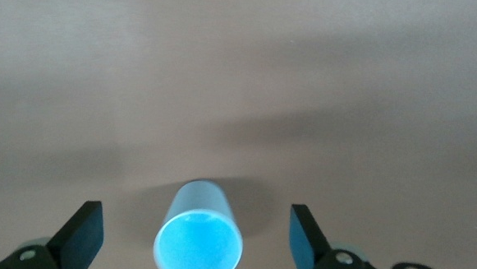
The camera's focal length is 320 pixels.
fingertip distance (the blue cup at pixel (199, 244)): 18.8 centimetres
